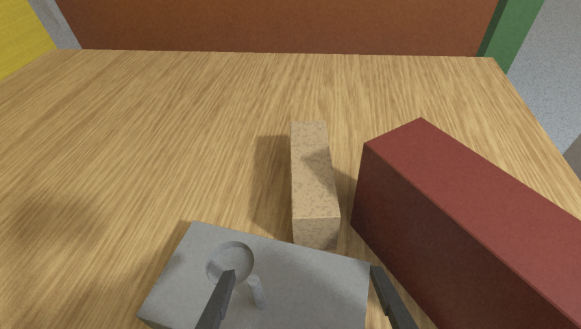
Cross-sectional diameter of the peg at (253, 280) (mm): 7 millimetres
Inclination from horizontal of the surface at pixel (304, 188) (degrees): 0°
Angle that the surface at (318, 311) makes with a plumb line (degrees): 90°
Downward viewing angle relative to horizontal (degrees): 46°
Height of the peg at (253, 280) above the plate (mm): 40 millimetres
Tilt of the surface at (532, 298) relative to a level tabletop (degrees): 90°
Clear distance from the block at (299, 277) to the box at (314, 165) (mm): 7 millimetres
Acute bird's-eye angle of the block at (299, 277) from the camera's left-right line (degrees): 16°
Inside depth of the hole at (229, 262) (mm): 10 millimetres
